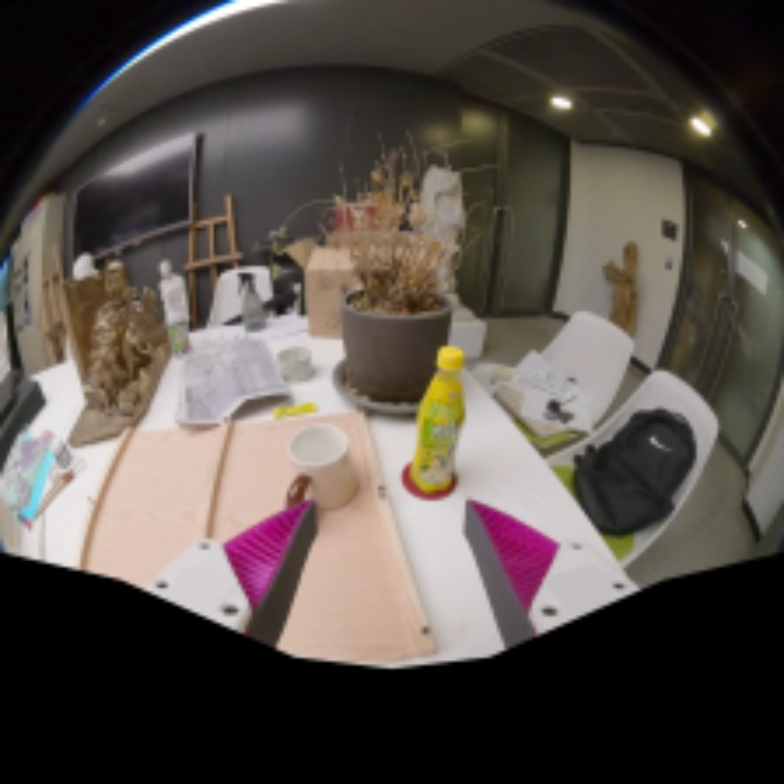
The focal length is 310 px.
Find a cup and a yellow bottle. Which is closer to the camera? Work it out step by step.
Cup: at (320, 453), depth: about 45.9 cm
Yellow bottle: at (442, 411), depth: about 37.5 cm
Compare the depths: 37.5 < 45.9
Closer: yellow bottle
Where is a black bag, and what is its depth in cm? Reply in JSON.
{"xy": [624, 484], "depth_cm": 66.4}
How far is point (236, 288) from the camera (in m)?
1.660
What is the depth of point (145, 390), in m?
0.579
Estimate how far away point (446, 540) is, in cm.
38.4
